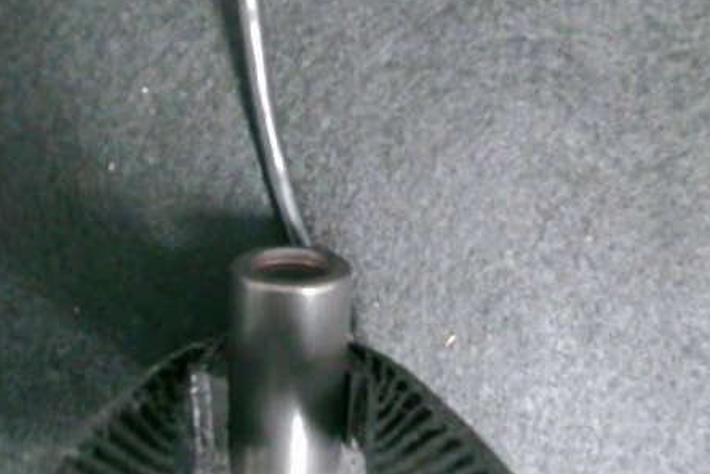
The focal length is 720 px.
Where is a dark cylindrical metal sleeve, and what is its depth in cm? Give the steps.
Pixel: (290, 290)
Opposite edges: (231, 369), (344, 373)
Size in the image = sqrt((344 - 231)^2 + (373 - 369)^2) = 113 px
Physical size ≈ 1.7 cm
Depth = focal length * physical size / size in the image = 720 * 1.7 / 113 = 10.8 cm
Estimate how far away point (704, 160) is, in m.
0.127
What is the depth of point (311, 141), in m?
0.124
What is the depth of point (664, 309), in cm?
13.0
